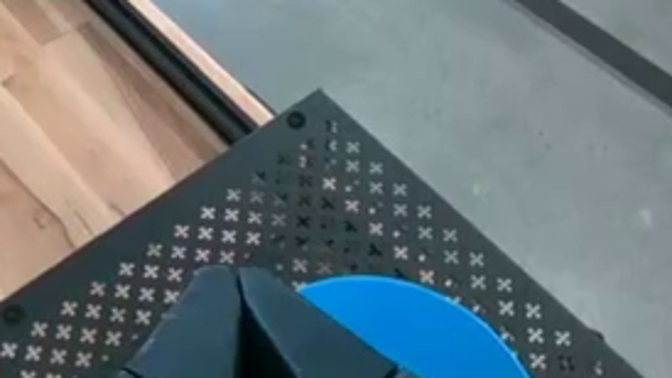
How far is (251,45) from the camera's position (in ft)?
5.567

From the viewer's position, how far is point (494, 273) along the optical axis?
377 mm

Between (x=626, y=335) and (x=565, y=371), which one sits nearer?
(x=565, y=371)

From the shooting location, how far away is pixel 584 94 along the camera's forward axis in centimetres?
172.0

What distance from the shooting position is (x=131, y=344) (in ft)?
1.111

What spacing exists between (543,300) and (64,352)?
0.210m

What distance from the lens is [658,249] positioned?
154.2 cm

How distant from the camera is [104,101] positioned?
0.570 m

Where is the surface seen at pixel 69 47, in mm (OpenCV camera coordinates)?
(-207, -110, 594)

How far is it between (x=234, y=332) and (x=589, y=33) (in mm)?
1842

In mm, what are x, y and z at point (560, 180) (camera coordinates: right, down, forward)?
(405, -16, 1601)

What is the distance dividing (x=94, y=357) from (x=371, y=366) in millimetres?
283

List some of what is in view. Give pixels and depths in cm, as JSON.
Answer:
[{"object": "blue bowl", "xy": [437, 349], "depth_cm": 31.3}]

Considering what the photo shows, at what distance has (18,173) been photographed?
20.87 inches

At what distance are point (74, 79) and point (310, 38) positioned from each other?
1.181 metres

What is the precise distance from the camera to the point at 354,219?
0.384 m

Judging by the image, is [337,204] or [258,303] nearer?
[258,303]

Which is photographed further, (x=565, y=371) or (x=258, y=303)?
(x=565, y=371)
